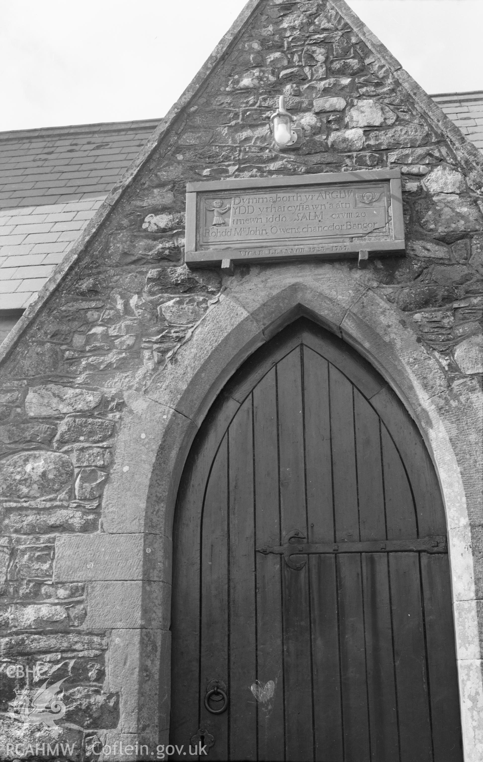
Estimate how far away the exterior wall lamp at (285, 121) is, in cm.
423.8
